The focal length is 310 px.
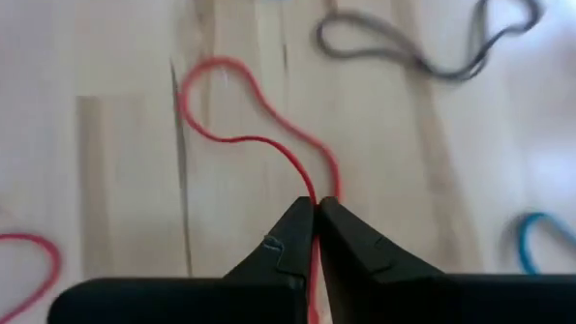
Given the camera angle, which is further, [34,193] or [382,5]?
[382,5]

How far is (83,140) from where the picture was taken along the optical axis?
0.466 feet

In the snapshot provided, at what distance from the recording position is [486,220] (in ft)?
0.523

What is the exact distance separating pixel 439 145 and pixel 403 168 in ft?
0.080

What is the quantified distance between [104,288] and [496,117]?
0.193 metres

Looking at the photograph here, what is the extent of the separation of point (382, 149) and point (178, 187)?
0.101 metres

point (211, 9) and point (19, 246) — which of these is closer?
point (19, 246)

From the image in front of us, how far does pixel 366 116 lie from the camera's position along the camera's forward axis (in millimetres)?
160

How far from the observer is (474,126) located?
0.546 feet

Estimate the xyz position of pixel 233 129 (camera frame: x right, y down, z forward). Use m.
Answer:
(-0.026, -0.016, 0.151)

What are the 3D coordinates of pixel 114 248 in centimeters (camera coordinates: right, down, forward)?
(-7.6, 3.8, 13.7)

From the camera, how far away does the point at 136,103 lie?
0.483 ft

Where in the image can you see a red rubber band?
[241, 137]

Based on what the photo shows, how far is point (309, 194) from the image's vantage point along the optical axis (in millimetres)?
152

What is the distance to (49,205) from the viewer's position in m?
0.136

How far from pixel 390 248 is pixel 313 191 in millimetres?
79

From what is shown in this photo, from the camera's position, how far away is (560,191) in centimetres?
16.7
